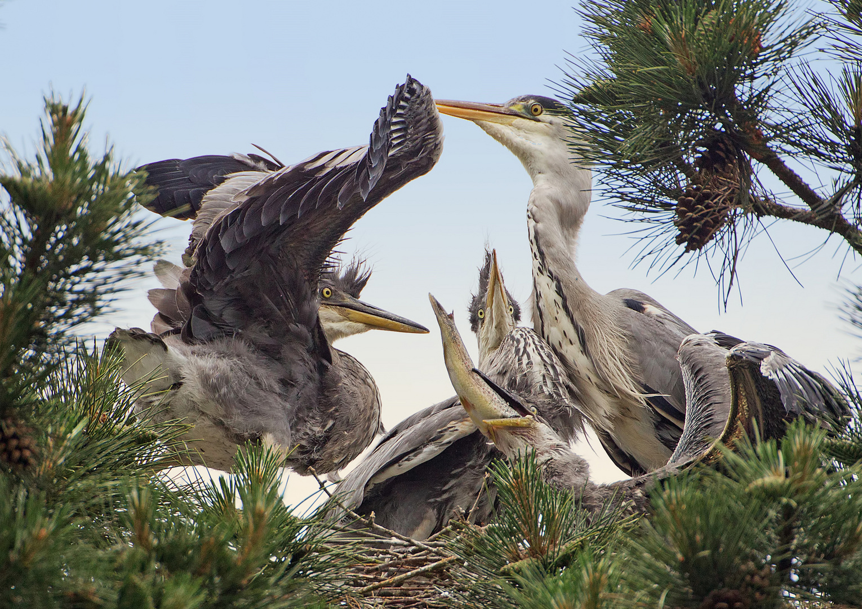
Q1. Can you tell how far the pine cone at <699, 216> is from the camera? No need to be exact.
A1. around 140 centimetres

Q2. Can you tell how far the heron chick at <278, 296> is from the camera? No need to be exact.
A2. around 184 centimetres

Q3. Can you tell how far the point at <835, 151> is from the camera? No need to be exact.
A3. around 131 centimetres

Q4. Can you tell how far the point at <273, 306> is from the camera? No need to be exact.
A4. around 184 centimetres

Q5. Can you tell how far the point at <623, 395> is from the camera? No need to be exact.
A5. around 190 centimetres

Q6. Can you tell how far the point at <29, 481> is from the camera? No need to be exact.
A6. around 96 centimetres

